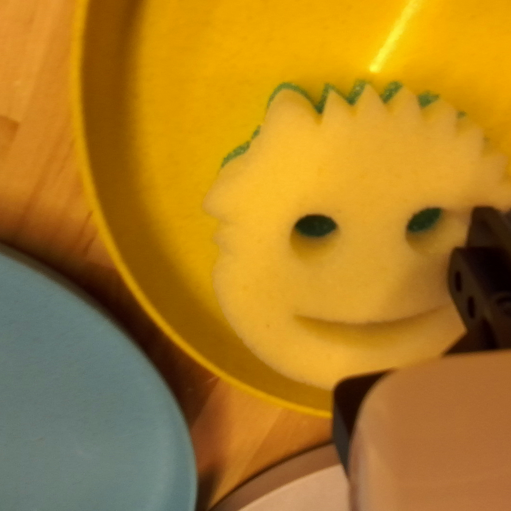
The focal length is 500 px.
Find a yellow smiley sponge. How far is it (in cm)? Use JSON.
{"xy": [344, 196], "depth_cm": 14.7}
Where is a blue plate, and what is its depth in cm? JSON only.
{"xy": [13, 410], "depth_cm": 20.4}
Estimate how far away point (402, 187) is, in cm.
14.7
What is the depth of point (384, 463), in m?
0.066
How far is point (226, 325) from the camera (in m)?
0.201
